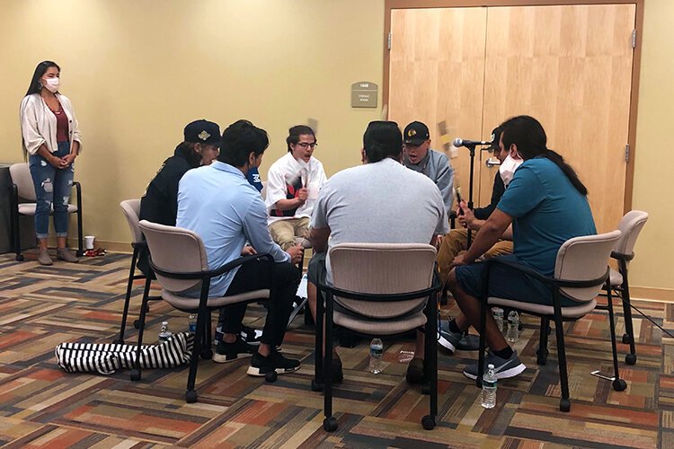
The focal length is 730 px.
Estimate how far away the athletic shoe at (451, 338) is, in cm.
402.7
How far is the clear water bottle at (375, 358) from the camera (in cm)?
373.8
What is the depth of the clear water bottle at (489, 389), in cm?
322.7
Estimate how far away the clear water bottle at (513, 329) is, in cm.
427.3
